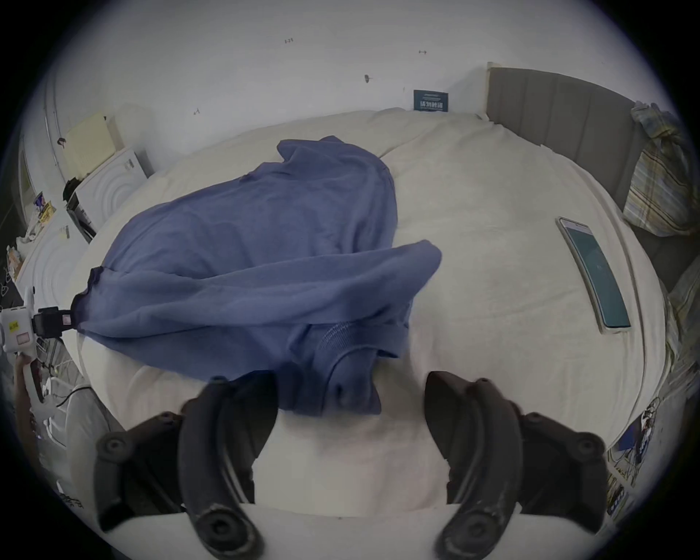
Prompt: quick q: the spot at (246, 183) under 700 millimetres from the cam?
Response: yes

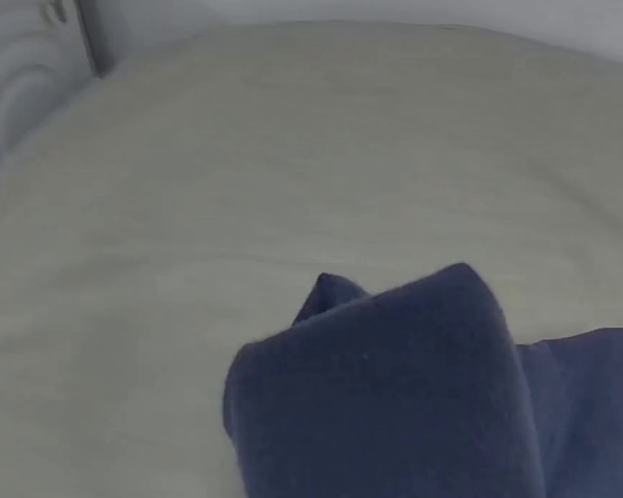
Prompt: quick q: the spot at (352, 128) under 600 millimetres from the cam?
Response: yes

